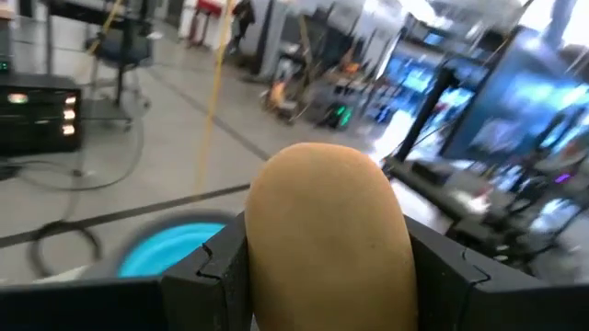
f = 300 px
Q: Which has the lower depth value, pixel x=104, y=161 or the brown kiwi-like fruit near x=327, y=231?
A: the brown kiwi-like fruit near x=327, y=231
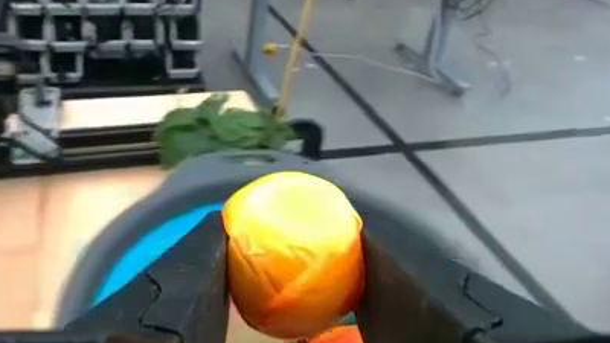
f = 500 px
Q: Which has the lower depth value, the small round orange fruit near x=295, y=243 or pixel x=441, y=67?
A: the small round orange fruit near x=295, y=243
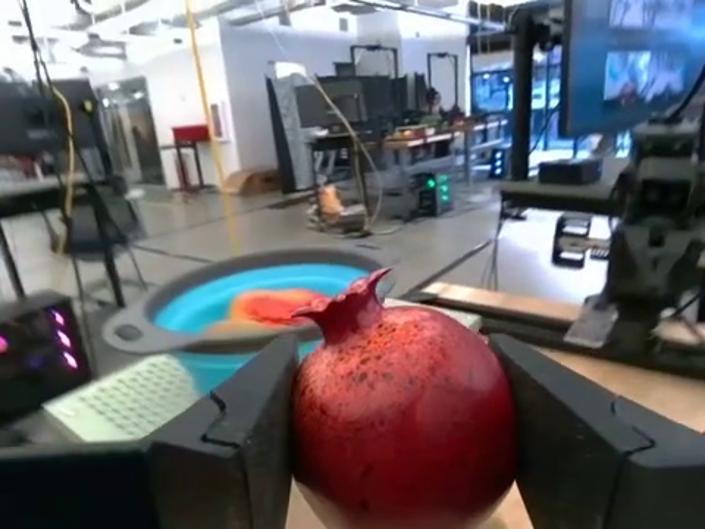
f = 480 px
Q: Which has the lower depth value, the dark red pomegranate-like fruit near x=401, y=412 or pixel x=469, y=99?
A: the dark red pomegranate-like fruit near x=401, y=412
